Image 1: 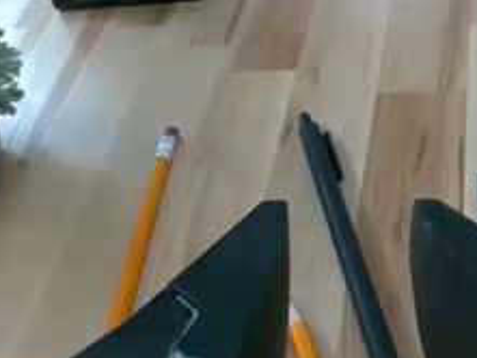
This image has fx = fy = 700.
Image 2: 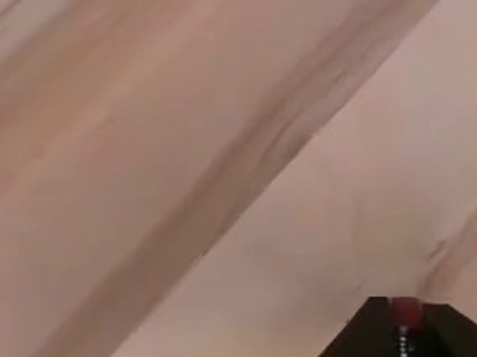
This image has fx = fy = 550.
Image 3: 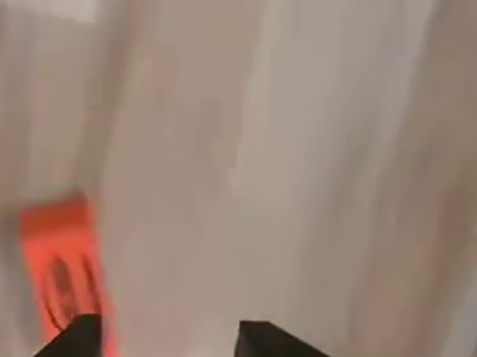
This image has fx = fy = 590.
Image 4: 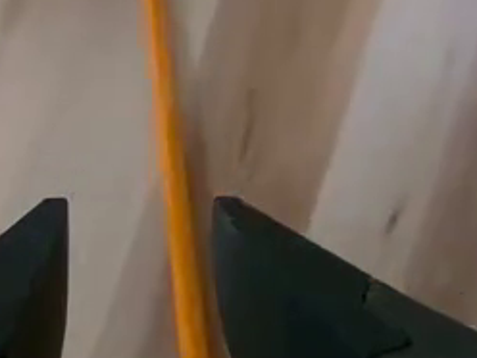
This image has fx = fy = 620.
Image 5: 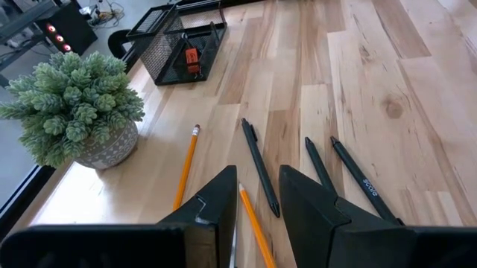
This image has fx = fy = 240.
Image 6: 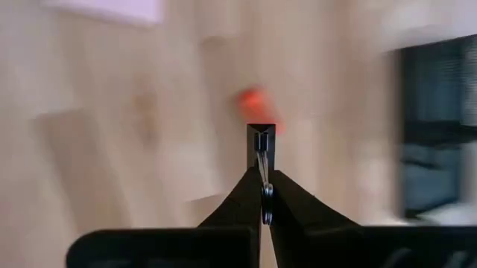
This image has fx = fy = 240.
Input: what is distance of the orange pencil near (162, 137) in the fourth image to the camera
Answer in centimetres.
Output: From the lens, the orange pencil near (162, 137) in the fourth image is about 18.2 centimetres away.
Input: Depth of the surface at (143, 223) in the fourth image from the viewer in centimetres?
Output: Seen from the camera, the surface at (143, 223) in the fourth image lies at a depth of 18.4 centimetres.
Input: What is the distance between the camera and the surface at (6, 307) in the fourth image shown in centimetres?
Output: The surface at (6, 307) in the fourth image shown has a depth from the camera of 6.5 centimetres.
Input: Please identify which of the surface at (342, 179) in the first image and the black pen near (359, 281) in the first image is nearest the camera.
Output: Between the surface at (342, 179) in the first image and the black pen near (359, 281) in the first image, the one that comes first in depth is the black pen near (359, 281) in the first image.
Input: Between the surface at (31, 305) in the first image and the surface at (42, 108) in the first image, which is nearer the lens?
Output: Between the surface at (31, 305) in the first image and the surface at (42, 108) in the first image, the nearer to the camera turns out to be the surface at (31, 305) in the first image.
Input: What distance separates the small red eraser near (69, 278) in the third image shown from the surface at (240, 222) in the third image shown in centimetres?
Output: Taking depth into account, the small red eraser near (69, 278) in the third image shown and the surface at (240, 222) in the third image shown are 5.2 centimetres apart.
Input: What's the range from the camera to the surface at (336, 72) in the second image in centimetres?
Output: The camera depth at the surface at (336, 72) in the second image is 11.4 centimetres.
